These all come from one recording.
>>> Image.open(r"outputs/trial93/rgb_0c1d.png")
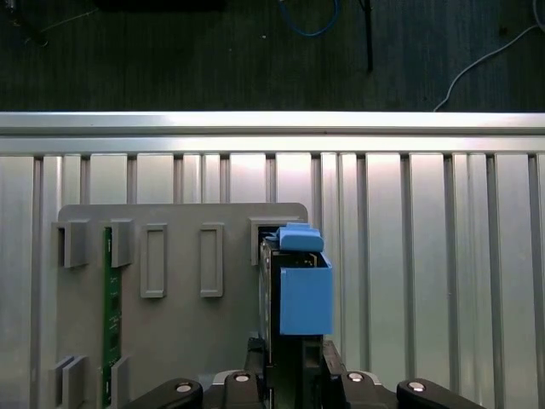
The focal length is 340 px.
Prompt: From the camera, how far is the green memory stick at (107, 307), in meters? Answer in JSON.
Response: {"result_m": 0.249}

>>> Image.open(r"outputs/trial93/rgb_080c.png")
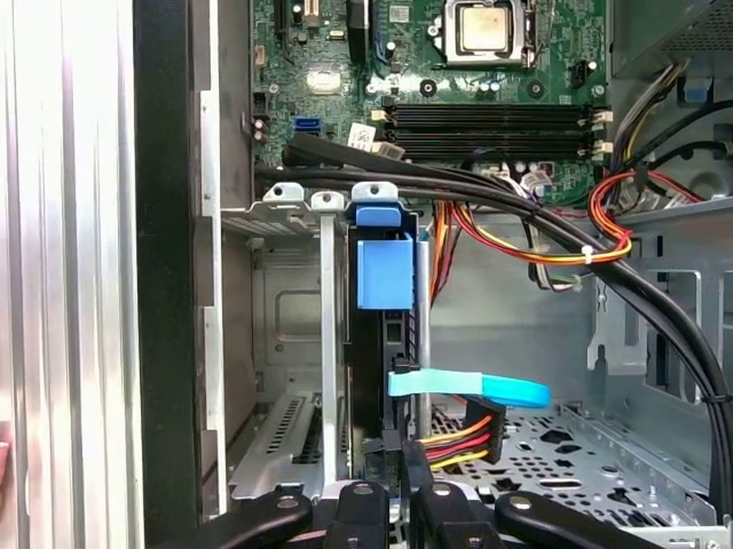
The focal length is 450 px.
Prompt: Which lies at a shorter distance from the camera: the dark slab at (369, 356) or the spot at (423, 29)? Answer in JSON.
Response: {"result": "dark slab at (369, 356)"}

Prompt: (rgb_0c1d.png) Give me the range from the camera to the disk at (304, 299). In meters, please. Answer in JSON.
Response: {"result_m": 0.128}

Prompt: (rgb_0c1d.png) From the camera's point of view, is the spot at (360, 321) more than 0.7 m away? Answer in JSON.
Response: {"result": false}

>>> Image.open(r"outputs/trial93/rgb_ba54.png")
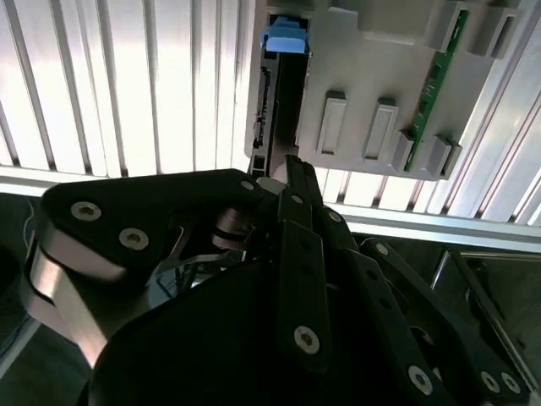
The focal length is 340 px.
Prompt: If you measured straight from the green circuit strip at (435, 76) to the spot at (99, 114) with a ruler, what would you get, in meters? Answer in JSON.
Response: {"result_m": 0.311}

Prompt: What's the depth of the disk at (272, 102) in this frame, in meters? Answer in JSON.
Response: {"result_m": 0.163}

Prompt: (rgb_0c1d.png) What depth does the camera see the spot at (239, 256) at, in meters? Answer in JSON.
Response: {"result_m": 0.276}

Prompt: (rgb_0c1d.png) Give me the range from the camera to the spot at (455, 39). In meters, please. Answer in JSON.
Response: {"result_m": 1.159}

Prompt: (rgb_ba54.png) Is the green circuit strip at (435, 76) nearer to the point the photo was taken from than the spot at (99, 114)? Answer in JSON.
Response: {"result": true}

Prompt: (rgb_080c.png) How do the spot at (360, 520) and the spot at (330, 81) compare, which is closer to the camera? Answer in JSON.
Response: {"result": "spot at (360, 520)"}

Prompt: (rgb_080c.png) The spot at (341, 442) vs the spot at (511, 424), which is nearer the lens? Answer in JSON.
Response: {"result": "spot at (341, 442)"}

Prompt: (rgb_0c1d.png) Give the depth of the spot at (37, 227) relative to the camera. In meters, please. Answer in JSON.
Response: {"result_m": 0.278}

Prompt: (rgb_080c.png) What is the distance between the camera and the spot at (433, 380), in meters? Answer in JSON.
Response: {"result_m": 0.164}

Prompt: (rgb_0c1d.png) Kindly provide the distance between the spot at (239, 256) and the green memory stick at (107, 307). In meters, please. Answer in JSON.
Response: {"result_m": 0.106}

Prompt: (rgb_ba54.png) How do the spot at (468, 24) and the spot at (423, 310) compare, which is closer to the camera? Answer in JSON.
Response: {"result": "spot at (423, 310)"}

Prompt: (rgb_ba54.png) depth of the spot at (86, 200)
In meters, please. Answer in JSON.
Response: {"result_m": 0.078}

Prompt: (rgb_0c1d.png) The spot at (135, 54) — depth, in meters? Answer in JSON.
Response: {"result_m": 1.103}

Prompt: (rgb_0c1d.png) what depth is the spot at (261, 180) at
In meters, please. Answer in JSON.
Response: {"result_m": 0.288}

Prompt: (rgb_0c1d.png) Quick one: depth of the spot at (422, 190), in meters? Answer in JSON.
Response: {"result_m": 0.296}

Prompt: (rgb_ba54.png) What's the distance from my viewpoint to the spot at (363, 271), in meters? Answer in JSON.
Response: {"result_m": 0.093}

